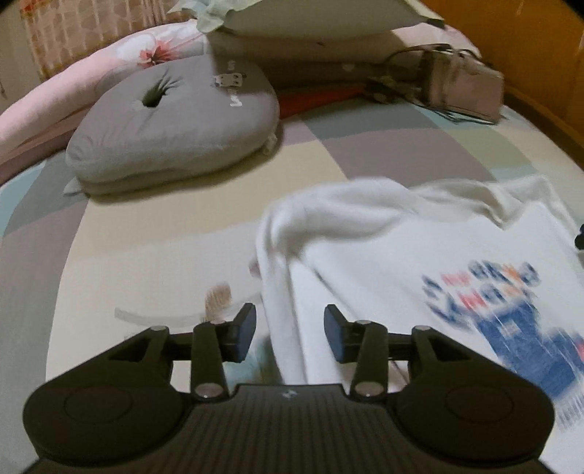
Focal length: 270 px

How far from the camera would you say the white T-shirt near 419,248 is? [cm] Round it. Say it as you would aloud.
twenty-three centimetres
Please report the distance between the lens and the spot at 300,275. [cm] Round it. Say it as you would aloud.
twenty-one centimetres
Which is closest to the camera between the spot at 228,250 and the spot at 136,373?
the spot at 136,373
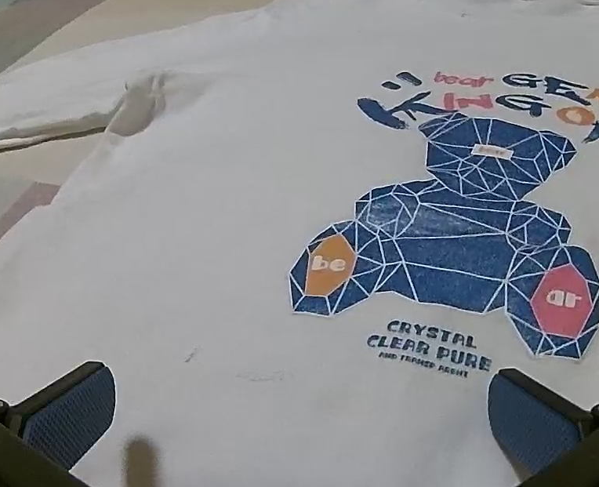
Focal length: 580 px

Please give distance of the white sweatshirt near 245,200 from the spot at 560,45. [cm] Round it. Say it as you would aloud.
twenty centimetres
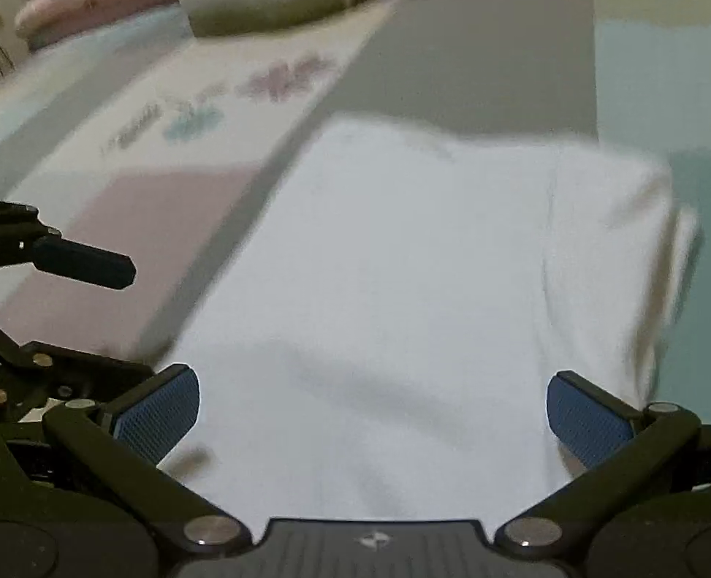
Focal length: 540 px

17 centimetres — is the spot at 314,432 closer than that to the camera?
nope
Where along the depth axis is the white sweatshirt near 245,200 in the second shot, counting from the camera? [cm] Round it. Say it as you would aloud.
twenty-four centimetres
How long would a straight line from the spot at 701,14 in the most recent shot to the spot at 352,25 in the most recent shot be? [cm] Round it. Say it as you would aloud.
forty-one centimetres
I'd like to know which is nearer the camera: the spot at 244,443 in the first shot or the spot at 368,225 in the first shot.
the spot at 244,443 in the first shot
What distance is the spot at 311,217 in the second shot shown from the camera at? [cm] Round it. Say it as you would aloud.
twenty-three centimetres
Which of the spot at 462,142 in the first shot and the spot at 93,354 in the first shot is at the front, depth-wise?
the spot at 93,354 in the first shot
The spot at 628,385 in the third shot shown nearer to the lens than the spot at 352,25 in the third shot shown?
yep
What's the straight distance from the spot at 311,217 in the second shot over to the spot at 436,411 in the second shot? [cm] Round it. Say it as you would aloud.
ten centimetres
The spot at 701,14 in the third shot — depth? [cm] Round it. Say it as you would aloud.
forty-four centimetres
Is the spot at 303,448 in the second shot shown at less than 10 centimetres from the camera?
nope
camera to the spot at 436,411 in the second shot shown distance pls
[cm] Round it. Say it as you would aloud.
fifteen centimetres
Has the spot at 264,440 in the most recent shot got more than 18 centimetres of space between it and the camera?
yep
